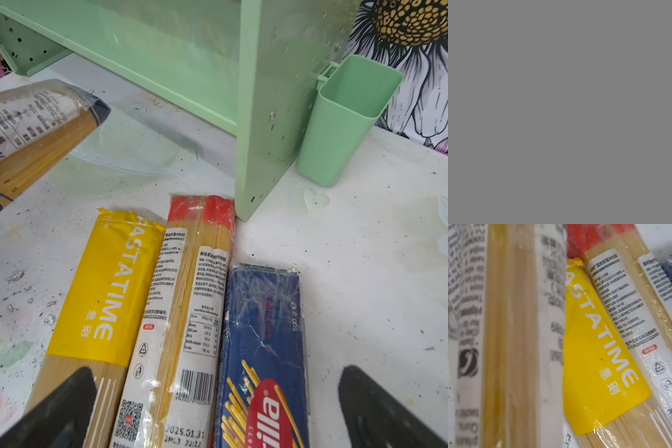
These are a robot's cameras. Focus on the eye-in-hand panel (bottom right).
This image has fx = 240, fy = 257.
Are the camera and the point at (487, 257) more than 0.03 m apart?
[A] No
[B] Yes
[B]
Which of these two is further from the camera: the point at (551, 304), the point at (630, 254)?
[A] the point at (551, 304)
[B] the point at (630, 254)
[B]
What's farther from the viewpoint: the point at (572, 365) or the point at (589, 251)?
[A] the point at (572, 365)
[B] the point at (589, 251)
[B]
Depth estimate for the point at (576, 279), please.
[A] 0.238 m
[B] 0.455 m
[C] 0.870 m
[A]
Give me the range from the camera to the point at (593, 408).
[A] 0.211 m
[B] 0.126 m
[A]
